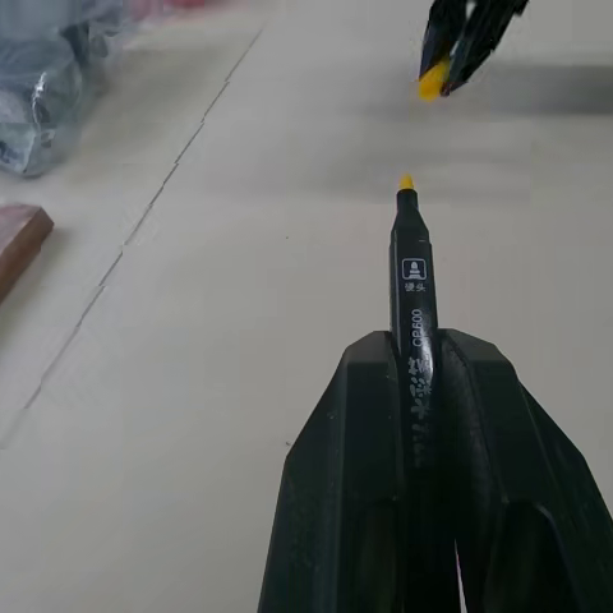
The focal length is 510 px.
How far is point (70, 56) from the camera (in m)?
0.34
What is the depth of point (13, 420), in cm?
22.4
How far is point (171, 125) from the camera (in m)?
0.37
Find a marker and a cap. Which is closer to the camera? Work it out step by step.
Marker: pixel (413, 273), depth ~ 10.1 cm
Cap: pixel (432, 86), depth ~ 28.5 cm
Comparison: 10.1 < 28.5
Closer to the camera: marker
